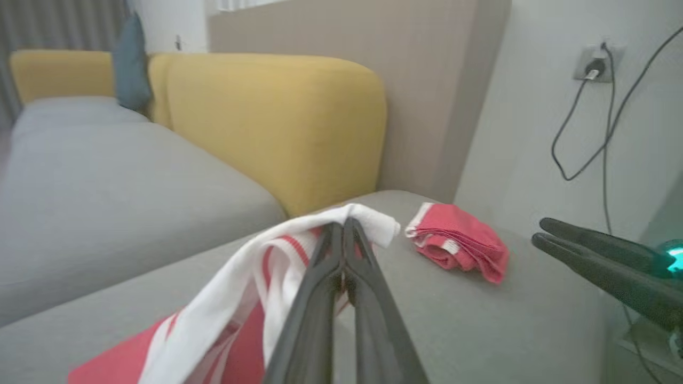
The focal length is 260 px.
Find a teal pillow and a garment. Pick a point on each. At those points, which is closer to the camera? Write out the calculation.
Teal pillow: at (129, 56), depth ≈ 134.1 cm
Garment: at (454, 239), depth ≈ 38.7 cm
Depths: 38.7 < 134.1
Closer to the camera: garment
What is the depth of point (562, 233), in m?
0.208
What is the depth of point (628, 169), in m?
0.637
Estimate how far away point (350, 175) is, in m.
0.737
